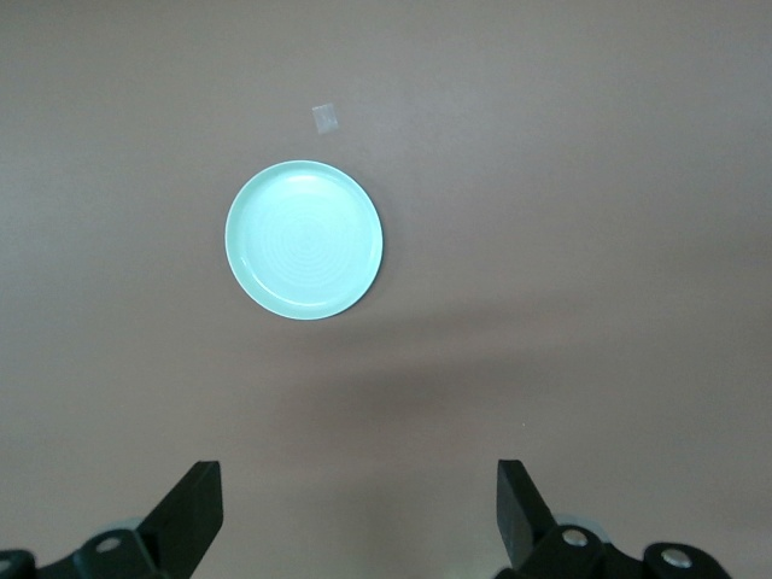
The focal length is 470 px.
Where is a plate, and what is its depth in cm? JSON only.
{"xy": [304, 234], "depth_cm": 55.4}
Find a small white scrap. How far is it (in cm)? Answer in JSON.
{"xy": [326, 117], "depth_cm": 53.1}
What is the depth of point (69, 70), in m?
0.53
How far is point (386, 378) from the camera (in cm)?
58.3
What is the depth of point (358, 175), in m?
0.54
